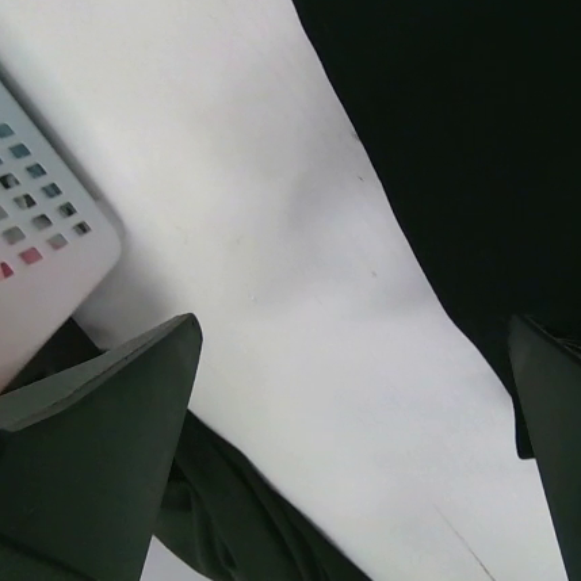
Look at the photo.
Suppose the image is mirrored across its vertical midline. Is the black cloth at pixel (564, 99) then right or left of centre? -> left
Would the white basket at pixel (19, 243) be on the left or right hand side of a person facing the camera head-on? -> right
